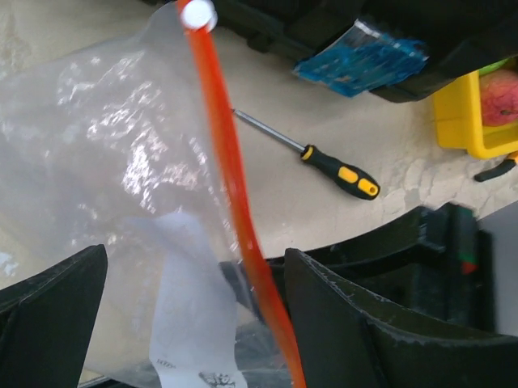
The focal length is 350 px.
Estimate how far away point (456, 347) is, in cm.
4.6
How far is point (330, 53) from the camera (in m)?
0.258
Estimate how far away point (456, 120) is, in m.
0.400
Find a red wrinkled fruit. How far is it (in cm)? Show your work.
Location: (506, 88)
Endpoints: (507, 70), (507, 123)
Apparent size = 123 − 70 = 53 px
Real size ≈ 6.0 cm
Distance from the camera = focal length × real size / apparent size = 350 × 6.0 / 53 = 39.6 cm
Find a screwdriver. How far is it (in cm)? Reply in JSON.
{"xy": [351, 178], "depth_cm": 38.1}
